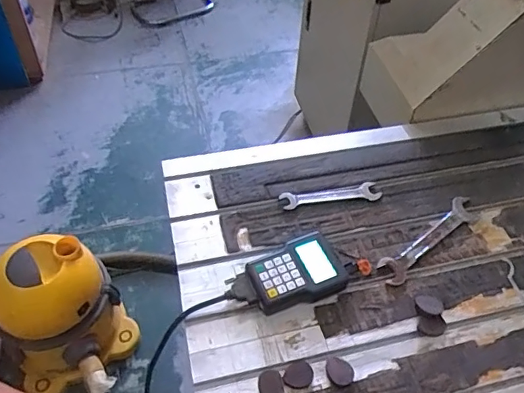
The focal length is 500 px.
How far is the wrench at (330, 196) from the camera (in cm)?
94.5
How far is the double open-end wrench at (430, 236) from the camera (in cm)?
89.3
